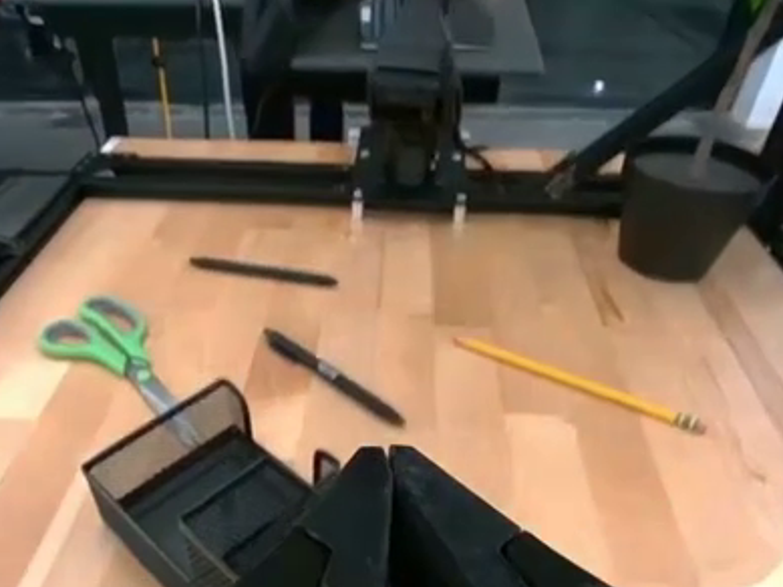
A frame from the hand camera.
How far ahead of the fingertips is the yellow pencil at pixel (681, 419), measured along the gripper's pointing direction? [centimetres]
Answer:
Around 31.9 centimetres
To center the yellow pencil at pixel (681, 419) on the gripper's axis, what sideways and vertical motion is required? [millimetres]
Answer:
241 millimetres to the right, then 138 millimetres down
